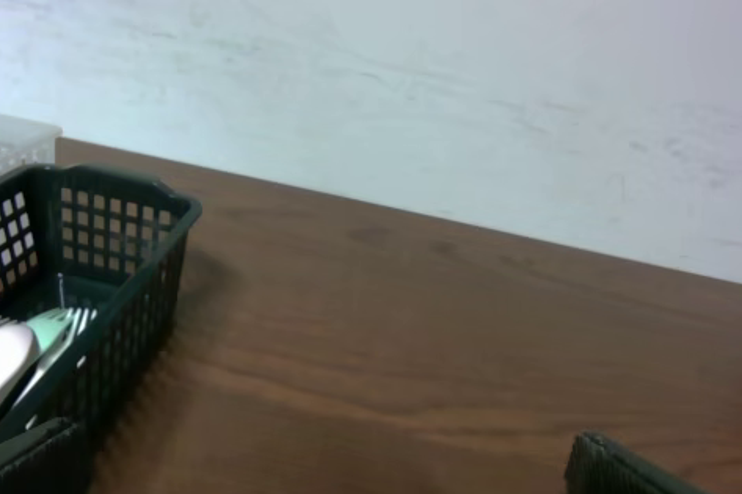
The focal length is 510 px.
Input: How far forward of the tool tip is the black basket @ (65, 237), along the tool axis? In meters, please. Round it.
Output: 0.27
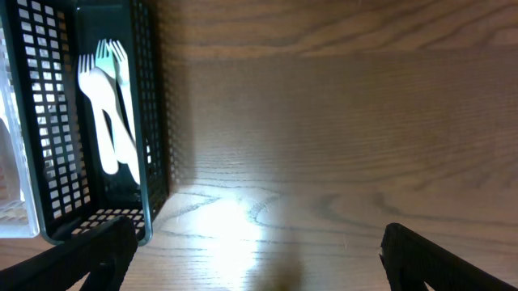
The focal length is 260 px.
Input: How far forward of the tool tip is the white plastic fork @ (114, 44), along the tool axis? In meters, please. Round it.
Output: 0.27
